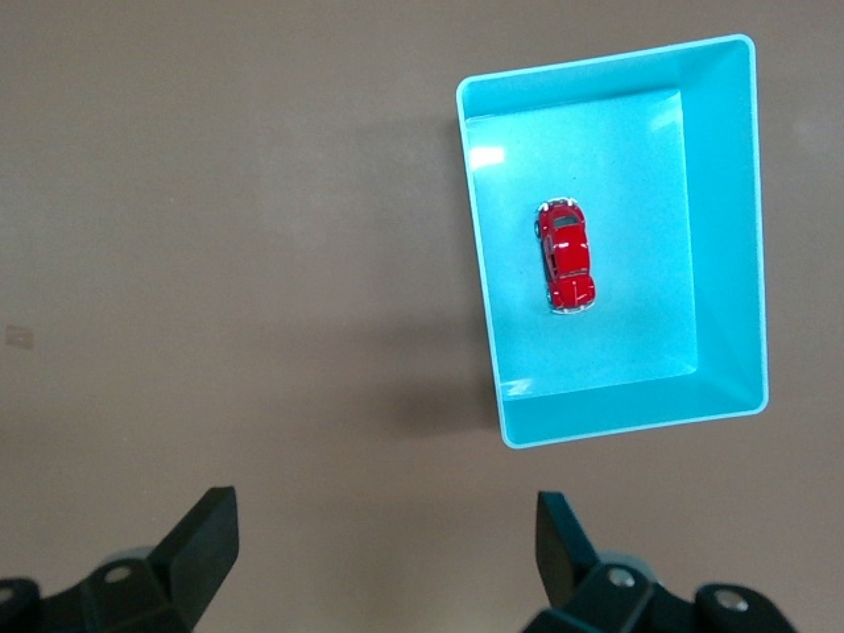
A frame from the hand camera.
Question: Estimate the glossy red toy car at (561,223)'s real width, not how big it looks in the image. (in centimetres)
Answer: 4 cm

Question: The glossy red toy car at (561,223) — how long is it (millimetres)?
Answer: 112 mm

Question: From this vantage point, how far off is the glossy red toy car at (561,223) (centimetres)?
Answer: 49 cm

